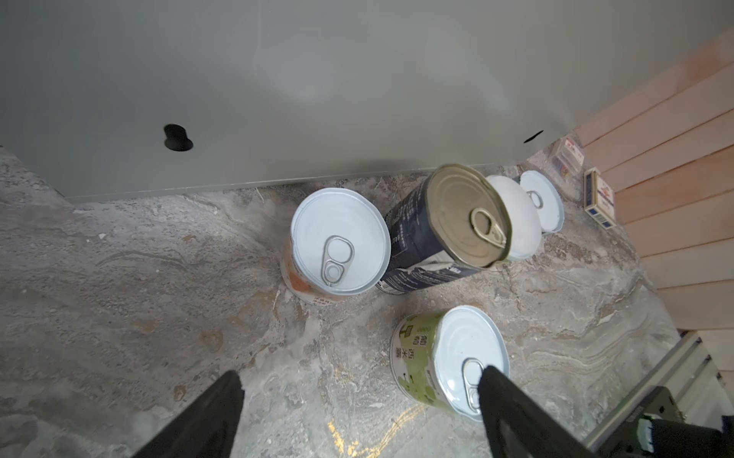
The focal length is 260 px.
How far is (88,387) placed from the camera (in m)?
0.154

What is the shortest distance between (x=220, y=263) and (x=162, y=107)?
109mm

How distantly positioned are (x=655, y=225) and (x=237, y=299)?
767 millimetres

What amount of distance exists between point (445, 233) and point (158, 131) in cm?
17.7

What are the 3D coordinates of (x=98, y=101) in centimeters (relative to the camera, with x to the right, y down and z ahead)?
(-12.1, -5.9, 11.9)

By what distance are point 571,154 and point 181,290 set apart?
592 mm

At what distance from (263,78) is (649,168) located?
2.441ft

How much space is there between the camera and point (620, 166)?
0.554 metres

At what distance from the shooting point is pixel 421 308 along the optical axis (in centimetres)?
26.3

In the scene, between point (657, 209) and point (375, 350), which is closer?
point (375, 350)

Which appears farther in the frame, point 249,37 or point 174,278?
point 174,278

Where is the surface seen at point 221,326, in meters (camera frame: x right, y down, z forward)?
(-0.102, 0.063, 0.190)

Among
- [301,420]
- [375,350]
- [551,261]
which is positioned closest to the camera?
[301,420]

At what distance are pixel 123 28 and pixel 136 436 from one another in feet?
0.662

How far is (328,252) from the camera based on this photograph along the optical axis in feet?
0.581

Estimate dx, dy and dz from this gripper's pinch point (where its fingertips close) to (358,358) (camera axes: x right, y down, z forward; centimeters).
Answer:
(0.0, 4.8, 12.8)

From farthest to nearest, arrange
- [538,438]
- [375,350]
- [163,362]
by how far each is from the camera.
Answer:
[375,350]
[163,362]
[538,438]

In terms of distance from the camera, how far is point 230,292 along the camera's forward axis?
19.9 centimetres

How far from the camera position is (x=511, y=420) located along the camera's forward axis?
7.5 cm

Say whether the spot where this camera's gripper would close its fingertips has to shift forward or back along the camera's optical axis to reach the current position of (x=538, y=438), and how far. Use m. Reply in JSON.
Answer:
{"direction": "back", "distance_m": 0.030}

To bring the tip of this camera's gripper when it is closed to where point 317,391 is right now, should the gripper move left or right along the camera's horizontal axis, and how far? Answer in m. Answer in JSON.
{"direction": "left", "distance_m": 0.033}

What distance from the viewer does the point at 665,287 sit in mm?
519

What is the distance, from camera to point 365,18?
0.123 metres

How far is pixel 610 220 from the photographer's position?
0.454m

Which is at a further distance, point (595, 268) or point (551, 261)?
point (595, 268)

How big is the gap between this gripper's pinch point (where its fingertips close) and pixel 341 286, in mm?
83

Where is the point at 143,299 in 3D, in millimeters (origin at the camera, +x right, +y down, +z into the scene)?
(-149, 41, 177)
